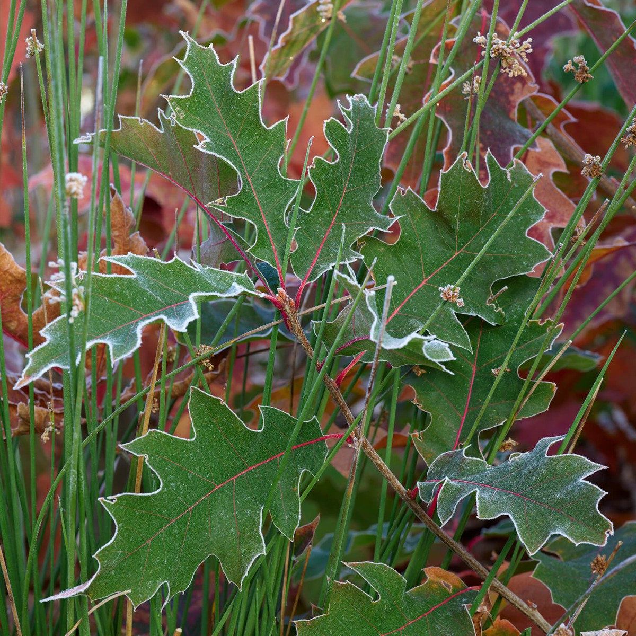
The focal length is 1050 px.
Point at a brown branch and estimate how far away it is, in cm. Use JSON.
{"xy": [400, 488], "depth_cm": 44.2}
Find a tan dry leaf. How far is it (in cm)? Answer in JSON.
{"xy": [118, 236], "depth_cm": 50.5}
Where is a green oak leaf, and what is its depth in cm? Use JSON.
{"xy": [203, 501], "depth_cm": 41.8}
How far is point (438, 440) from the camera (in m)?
0.466
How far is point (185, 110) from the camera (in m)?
0.424
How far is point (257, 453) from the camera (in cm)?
42.8
